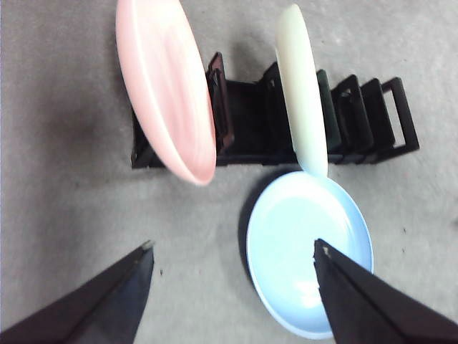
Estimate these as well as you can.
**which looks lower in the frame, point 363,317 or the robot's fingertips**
Point 363,317

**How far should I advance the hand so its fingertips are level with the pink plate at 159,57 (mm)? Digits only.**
227

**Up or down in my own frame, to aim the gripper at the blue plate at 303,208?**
down

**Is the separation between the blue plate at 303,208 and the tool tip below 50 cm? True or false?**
True

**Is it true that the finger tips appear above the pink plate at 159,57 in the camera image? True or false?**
False

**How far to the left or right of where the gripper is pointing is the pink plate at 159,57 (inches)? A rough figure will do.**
3 left

